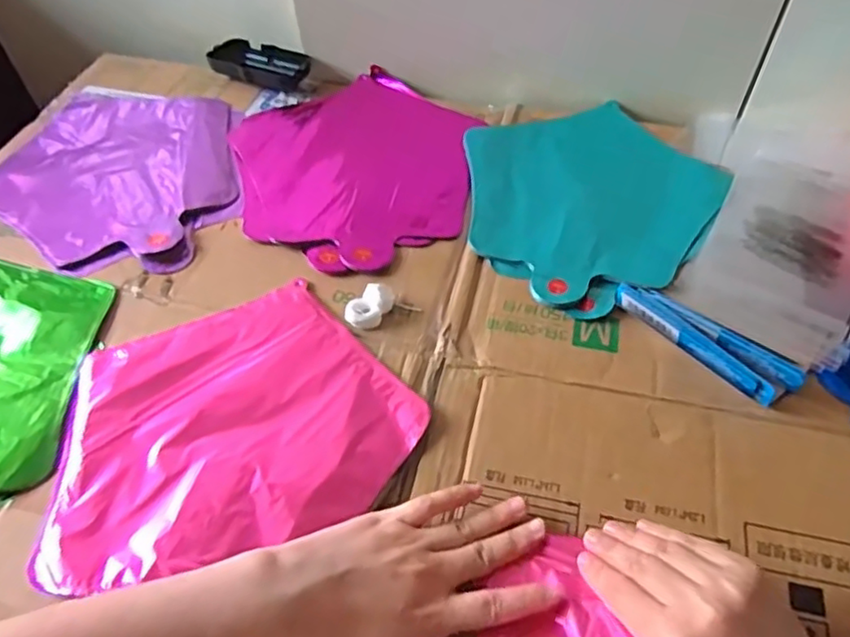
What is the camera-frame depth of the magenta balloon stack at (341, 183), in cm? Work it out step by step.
Edges: (237, 170), (469, 171)
True size across the view ≈ 21.7 cm
Size in the image = √((469 − 237)² + (171 − 170)²) = 232 px
Focal length ≈ 650 px
Distance = focal length × true size ÷ size in the image = 650 × 21.7 ÷ 232 = 60.8 cm
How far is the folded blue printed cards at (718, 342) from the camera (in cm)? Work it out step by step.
Edges: (617, 287), (792, 391)
True size across the view ≈ 14.4 cm
Size in the image = √((792 − 617)² + (391 − 287)²) = 204 px
Distance = focal length × true size ÷ size in the image = 650 × 14.4 ÷ 204 = 45.9 cm
